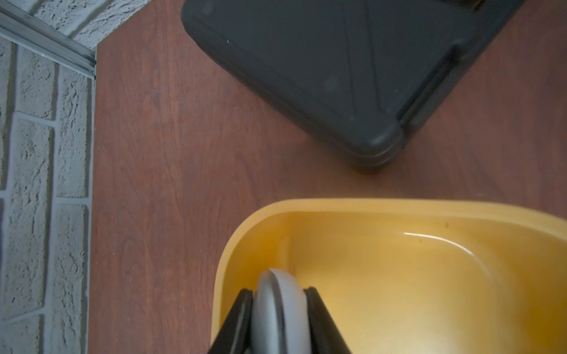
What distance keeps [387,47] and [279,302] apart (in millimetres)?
113

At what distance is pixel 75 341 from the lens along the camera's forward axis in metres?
0.321

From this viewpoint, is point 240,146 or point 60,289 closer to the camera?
point 240,146

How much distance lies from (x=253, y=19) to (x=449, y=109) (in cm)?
14.2

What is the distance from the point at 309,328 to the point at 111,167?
35.0cm

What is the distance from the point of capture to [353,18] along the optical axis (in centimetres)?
10.3

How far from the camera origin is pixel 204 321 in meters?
0.197

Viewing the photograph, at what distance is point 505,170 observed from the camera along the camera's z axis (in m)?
0.119

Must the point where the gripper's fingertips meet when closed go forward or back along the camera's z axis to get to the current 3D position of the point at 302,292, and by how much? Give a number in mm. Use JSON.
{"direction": "back", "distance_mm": 21}

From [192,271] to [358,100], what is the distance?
21.3cm

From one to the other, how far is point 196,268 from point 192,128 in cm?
14.7

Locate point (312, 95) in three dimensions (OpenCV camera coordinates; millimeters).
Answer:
(18, -44, 107)

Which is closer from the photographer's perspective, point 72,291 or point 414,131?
point 414,131

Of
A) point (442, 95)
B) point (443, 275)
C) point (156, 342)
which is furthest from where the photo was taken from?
point (156, 342)

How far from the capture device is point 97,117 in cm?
32.4

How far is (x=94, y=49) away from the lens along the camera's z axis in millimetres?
387

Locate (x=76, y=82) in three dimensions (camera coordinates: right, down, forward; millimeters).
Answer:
(-392, -181, 383)

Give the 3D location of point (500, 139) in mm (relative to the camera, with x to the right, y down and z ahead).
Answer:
(136, -25, 122)

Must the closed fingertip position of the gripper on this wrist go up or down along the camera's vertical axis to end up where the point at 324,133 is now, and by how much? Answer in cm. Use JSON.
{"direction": "up", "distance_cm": 7.5}

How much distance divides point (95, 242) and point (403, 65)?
1.326 ft

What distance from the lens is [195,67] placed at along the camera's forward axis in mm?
242

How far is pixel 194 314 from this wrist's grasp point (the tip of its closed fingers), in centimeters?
15.9

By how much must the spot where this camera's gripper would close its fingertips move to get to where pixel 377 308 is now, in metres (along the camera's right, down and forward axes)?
(0.068, 0.031, 0.042)

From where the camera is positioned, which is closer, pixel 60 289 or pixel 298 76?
pixel 298 76

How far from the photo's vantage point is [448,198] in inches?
5.03

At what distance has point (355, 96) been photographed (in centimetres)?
9.7

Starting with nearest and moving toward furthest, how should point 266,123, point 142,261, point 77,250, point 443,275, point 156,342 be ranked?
point 443,275
point 266,123
point 156,342
point 142,261
point 77,250
